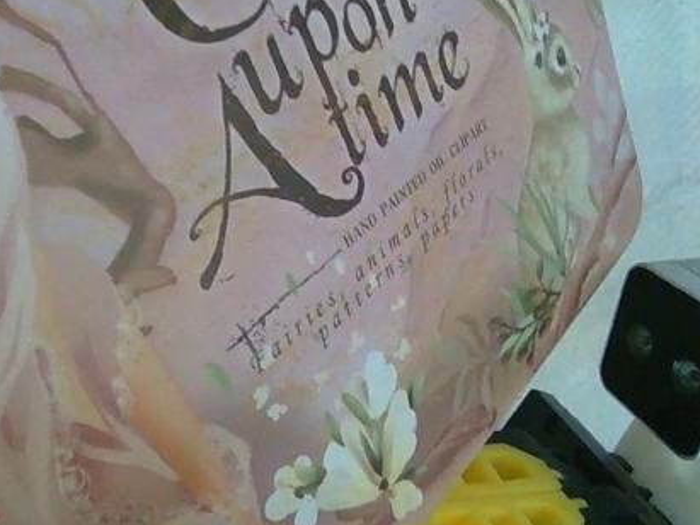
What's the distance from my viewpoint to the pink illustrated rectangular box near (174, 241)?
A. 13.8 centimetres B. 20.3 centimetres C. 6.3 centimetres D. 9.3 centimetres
D.
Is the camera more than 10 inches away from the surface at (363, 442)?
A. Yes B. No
B.
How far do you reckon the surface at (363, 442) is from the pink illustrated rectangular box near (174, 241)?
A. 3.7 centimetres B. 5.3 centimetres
B.
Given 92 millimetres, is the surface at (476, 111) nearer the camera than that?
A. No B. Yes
A.
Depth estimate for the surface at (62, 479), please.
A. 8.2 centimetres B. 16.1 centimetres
A.
